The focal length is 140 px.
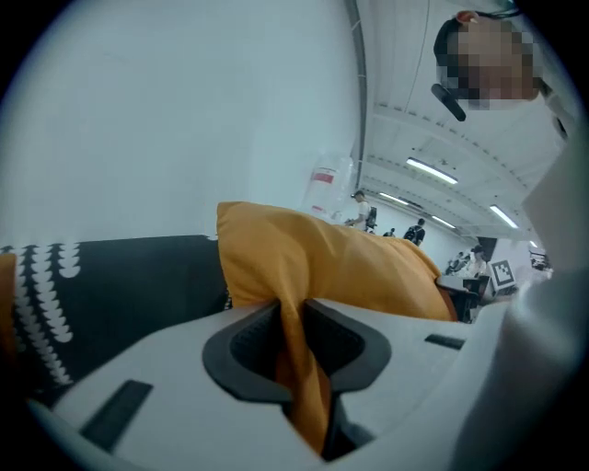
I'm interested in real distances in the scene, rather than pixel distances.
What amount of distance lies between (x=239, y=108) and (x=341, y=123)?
1385 millimetres

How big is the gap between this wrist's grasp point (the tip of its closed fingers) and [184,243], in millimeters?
437

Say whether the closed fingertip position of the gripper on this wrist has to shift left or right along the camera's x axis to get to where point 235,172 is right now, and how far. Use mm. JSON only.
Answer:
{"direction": "left", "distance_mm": 222}

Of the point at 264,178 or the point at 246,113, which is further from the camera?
the point at 264,178

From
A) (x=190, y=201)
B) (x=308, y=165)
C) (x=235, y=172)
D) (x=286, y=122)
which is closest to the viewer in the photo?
(x=190, y=201)

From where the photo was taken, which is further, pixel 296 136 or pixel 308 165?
pixel 308 165

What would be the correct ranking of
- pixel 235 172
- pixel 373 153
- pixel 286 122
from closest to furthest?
pixel 235 172, pixel 286 122, pixel 373 153

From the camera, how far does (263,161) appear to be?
0.57 meters

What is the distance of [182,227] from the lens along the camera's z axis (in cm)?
36.9

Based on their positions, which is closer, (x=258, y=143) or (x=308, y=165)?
(x=258, y=143)

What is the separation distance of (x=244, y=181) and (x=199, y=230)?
0.26m

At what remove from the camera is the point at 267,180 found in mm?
654

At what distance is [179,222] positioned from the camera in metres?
0.35

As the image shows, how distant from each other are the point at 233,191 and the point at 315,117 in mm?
773

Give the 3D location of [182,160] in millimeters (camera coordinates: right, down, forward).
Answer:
(-301, -197, 297)

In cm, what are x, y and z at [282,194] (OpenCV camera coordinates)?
(-6.4, -22.5, 81.2)

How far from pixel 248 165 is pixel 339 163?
2.422 feet

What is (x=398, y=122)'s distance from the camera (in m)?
1.54

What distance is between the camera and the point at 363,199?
8.739ft

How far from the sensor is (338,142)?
1.36 meters

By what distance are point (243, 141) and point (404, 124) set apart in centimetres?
260.0

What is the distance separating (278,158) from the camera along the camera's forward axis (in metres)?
0.65

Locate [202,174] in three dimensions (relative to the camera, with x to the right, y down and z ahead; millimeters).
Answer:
(-279, -178, 366)

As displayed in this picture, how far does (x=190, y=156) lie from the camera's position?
31.3 centimetres

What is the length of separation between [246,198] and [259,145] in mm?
229

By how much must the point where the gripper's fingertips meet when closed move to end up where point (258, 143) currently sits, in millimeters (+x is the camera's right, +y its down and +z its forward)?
(-150, -415, 396)
